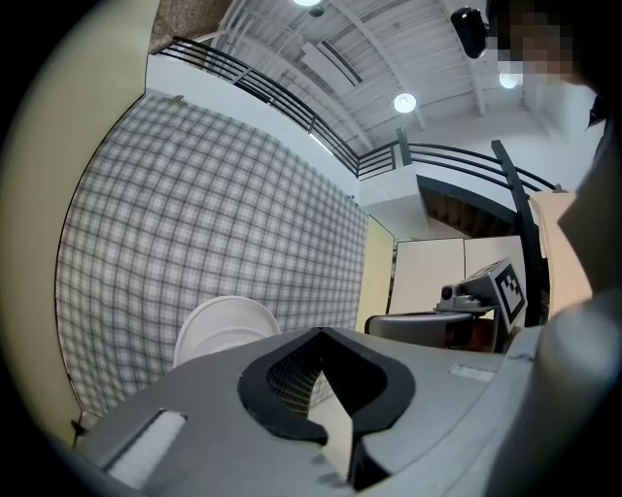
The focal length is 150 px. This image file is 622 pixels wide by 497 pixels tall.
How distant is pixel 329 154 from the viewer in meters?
1.849

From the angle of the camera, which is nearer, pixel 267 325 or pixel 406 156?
pixel 267 325

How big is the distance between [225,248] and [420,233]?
316.7cm

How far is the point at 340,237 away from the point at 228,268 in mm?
753

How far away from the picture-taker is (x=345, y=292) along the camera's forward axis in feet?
3.502

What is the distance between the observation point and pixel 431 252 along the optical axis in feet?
4.918

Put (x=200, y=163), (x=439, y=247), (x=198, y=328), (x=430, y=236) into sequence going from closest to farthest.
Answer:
(x=198, y=328) < (x=200, y=163) < (x=439, y=247) < (x=430, y=236)

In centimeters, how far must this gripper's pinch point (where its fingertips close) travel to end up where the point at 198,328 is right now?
40.2

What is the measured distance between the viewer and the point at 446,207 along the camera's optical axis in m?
1.862

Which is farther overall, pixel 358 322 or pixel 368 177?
pixel 368 177

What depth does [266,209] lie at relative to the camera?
685 mm

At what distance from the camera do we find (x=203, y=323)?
1.055 ft

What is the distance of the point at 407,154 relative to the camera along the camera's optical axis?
6.467 feet

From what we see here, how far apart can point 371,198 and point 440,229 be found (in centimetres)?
158.0

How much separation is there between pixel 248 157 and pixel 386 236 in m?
1.530

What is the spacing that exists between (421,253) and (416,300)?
57.6 cm

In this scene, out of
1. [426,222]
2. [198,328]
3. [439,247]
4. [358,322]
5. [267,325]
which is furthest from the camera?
[426,222]

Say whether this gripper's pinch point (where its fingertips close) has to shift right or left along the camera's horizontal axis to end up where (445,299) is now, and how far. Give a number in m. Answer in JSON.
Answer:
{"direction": "right", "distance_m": 0.162}

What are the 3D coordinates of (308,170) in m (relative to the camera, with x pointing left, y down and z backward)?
(0.027, -0.498, -0.870)

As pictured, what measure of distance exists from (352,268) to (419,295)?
3.480 ft

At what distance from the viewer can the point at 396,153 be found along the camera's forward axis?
7.614 ft

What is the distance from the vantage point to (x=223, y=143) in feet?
1.796

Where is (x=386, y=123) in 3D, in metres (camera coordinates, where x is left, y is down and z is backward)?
(-1.446, -2.461, -2.197)

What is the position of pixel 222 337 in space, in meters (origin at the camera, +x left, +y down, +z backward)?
(0.249, 0.245, -0.331)

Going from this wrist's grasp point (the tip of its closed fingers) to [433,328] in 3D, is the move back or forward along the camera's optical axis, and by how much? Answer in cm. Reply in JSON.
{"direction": "back", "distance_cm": 2.0}

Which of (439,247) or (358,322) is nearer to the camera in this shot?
(358,322)

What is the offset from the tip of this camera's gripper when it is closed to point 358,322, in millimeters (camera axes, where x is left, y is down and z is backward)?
(-388, 598, -1065)
